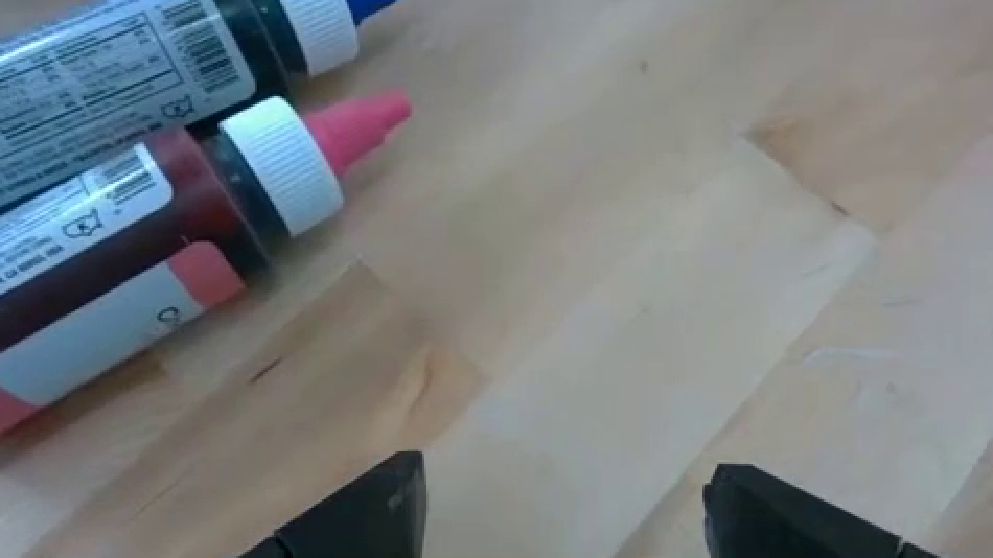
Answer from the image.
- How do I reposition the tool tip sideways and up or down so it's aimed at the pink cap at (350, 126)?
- 0.045 meters to the left, 0.054 meters up.
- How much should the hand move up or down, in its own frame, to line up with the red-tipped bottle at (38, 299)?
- 0.025 meters up.
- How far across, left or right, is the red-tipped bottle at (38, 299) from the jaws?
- 0.094 meters to the left.
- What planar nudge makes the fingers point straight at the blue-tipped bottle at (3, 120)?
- 0.111 meters to the left, 0.056 meters up.
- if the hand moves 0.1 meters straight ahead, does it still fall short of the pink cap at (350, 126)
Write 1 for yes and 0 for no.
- 0
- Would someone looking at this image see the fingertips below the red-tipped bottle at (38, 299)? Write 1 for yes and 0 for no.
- 1.
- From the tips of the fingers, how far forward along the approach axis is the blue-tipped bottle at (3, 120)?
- 0.046 meters.
